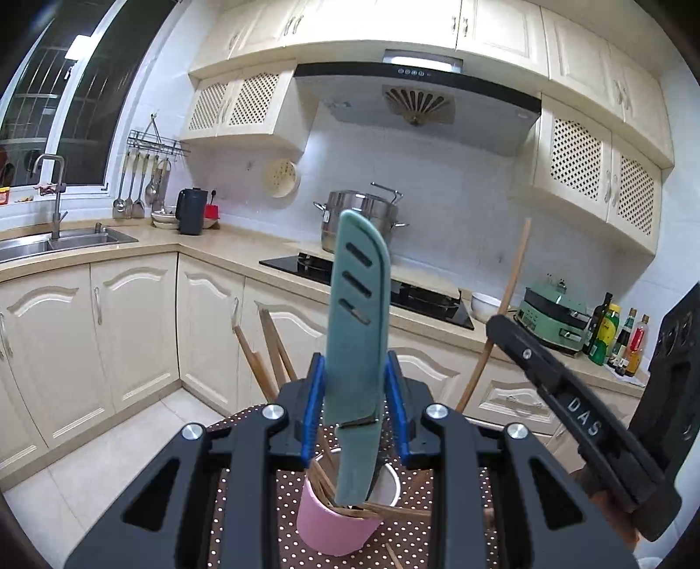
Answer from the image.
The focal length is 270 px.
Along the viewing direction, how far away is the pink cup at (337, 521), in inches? Close to 6.0 inches.
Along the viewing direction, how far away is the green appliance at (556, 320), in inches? Close to 28.4 inches.
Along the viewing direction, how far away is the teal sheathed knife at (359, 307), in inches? Close to 4.0 inches.
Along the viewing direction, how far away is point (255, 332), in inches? Close to 35.9 inches.
